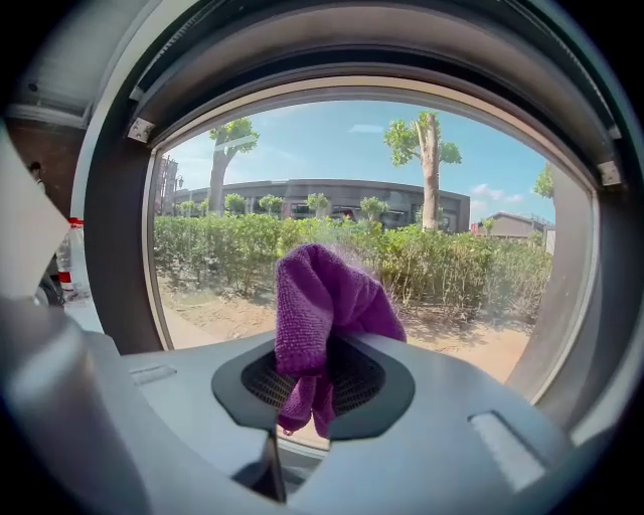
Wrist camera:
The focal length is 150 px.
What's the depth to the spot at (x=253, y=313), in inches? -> 40.0 inches
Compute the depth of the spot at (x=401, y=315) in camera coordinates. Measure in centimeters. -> 109.3 centimeters
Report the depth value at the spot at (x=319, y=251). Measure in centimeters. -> 9.9 centimeters
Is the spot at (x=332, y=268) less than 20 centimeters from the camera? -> yep
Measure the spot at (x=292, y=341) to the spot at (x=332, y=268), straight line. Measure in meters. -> 0.049 meters
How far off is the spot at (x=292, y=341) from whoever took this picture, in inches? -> 2.6 inches
